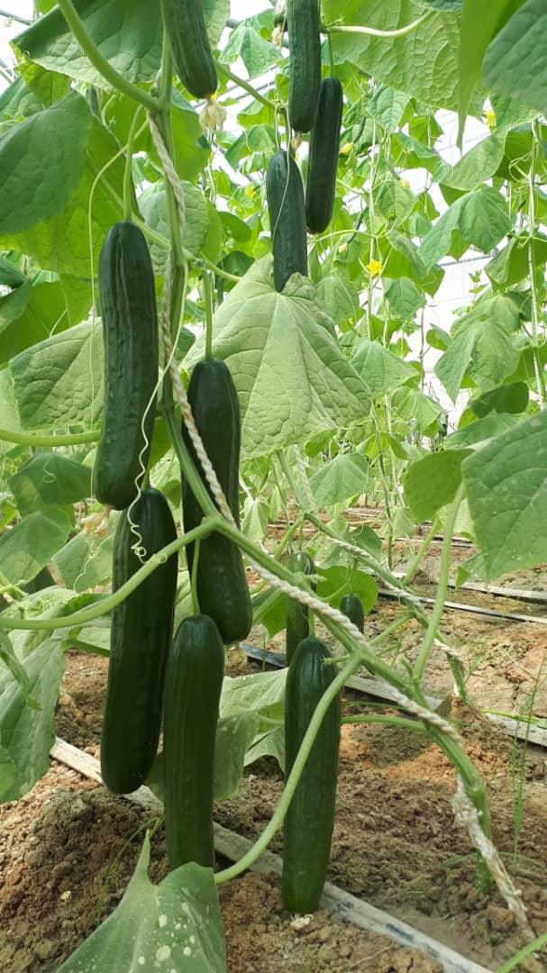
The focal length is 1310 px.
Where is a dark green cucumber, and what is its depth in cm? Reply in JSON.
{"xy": [138, 647], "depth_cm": 74.4}
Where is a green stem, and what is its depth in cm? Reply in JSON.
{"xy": [290, 777], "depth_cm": 68.3}
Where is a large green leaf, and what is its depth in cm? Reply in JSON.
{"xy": [282, 363], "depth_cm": 78.5}
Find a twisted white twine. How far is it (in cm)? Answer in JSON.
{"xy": [318, 606], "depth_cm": 70.8}
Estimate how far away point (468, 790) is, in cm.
72.8
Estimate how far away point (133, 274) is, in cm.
70.4
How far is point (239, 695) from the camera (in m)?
0.936
